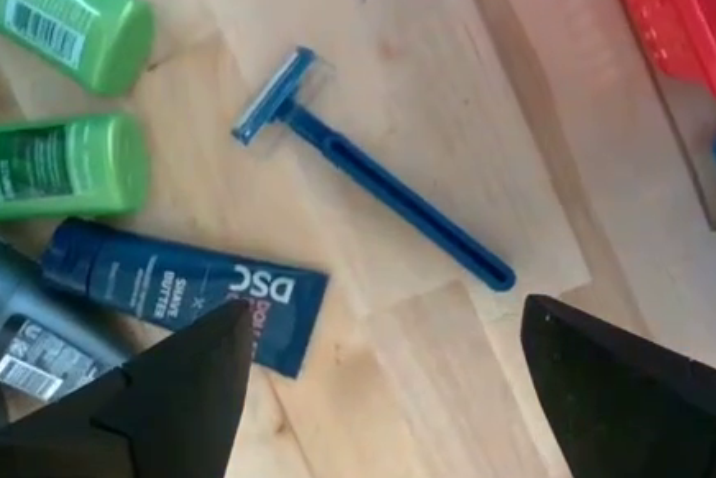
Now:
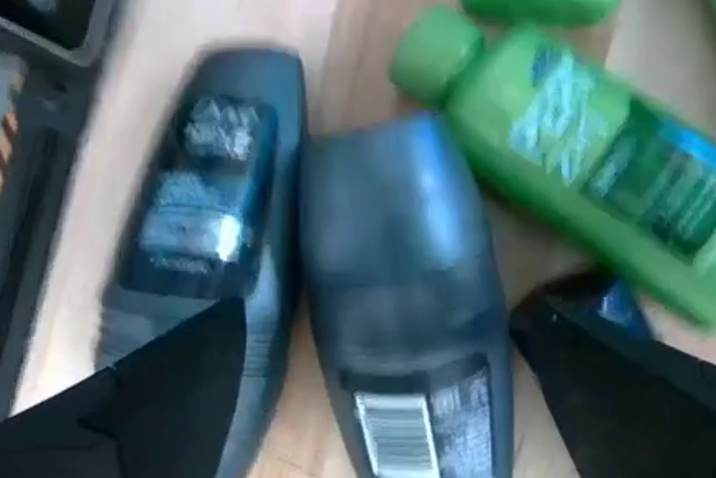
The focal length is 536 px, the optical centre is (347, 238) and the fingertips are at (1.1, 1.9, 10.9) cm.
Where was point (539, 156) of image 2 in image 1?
out of view
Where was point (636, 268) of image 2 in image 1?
[64, 211]
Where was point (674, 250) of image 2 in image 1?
[63, 193]
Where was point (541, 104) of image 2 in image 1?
out of view
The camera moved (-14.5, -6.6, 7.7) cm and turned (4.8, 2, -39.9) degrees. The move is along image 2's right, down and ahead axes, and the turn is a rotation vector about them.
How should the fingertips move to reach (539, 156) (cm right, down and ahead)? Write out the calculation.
In image 1: out of view, so can't triangulate
Estimated depth ≈ 11.4 cm
Right of the camera = (x − centre x) × depth / focal length = (539 − 347) × 11.4 / 536 = 4.1 cm
Down from the camera = (y − centre y) × depth / focal length = (156 − 238) × 11.4 / 536 = -1.7 cm
Offset = (right, down, depth) − fingertips = (4.1, -1.7, 11.4) − (1.1, 1.9, 10.9) = (3.0, -3.6, 0.5) cm
Is that point where the fingertips would close? no
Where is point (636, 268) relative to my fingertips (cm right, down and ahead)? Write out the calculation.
In image 1: (64, 211)
Lens distortion: small
With the camera's turn undone = (64, 211) rotated by (-4.8, -2, 39.9) degrees = (115, 70)
Shift in x = 115 − 636 = -521 px
Pixels from centre = 115 − 347 = -232 px
Depth = (focal length × move right − pixels from centre × move ahead) / shift = (536 × (-14.5) − (-232) × 7.7) / (-521) = (-7772 − (-1786.4)) / (-521) = -5985.6 / (-521) = 11.5 cm
Right of the camera = (x − centre x) × depth / focal length = (636 − 347) × 11.5 / 536 = 6.2 cm
Down from the camera = (y − centre y) × depth / focal length = (268 − 238) × 11.5 / 536 = 0.6 cm
Offset = (right, down, depth) − fingertips = (6.2, 0.6, 11.5) − (1.1, 1.9, 10.9) = (5.1, -1.3, 0.6) cm
Is that point where the fingertips would close? no
